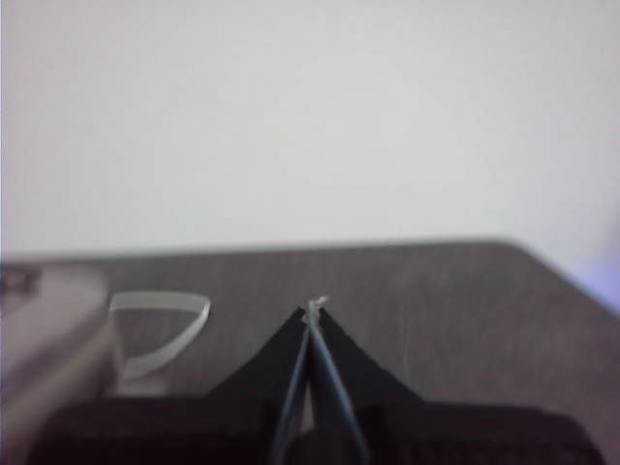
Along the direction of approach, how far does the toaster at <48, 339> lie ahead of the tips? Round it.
In the pointing direction, the distance still to close between the jaws and the toaster at <48, 339> is 2 in.
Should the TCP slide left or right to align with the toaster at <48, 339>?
Horizontally, the toaster at <48, 339> is offset from the gripper to the left.
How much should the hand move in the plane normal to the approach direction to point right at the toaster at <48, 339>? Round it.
The in-plane displacement from the gripper axis to the toaster at <48, 339> amounts to 5 in left and 2 in down.
